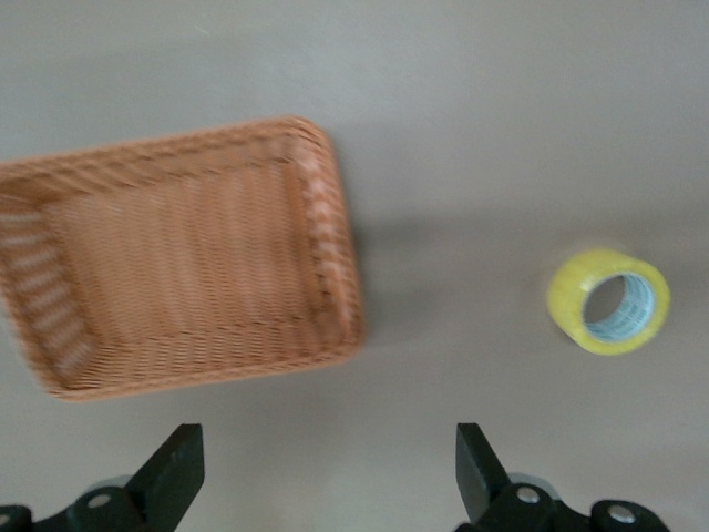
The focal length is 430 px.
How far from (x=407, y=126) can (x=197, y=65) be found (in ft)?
0.71

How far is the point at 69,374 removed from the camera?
0.46 m

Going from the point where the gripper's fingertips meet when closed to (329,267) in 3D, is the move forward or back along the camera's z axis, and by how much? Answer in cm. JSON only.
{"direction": "forward", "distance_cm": 28.2}

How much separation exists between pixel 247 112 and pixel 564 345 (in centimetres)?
44.7

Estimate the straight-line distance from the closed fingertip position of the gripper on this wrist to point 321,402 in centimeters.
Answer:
37.7

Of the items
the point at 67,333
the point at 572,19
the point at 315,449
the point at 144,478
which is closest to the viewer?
the point at 144,478

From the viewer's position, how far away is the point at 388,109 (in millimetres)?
434

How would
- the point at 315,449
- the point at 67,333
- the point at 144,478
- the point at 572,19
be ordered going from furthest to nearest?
the point at 315,449
the point at 67,333
the point at 572,19
the point at 144,478

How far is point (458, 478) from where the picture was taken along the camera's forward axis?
0.488ft

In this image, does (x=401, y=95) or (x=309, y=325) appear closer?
(x=401, y=95)

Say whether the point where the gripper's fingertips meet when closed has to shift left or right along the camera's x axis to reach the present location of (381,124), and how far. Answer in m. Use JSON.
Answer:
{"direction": "right", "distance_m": 0.034}

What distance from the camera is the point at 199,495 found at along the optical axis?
0.56 m

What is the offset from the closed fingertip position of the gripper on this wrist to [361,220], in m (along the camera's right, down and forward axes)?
(0.014, -0.117, 0.300)

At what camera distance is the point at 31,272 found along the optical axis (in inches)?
17.07

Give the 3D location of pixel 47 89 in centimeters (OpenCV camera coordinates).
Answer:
(-30.7, -17.9, 42.1)

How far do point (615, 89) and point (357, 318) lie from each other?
35.2cm

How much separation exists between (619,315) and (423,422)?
0.27 m

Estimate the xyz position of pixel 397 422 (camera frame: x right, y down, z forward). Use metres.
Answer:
(0.049, 0.191, 0.537)

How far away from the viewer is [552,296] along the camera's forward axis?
0.49 m

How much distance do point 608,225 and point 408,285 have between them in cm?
23.3

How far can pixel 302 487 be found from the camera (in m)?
0.56

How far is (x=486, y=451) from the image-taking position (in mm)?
127

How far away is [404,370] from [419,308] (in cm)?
8.1

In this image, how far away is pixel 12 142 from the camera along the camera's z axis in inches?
17.07

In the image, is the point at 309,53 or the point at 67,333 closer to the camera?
the point at 309,53

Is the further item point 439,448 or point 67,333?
point 439,448

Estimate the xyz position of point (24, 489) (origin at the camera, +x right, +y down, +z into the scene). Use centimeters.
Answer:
(-42.9, 28.1, 55.0)
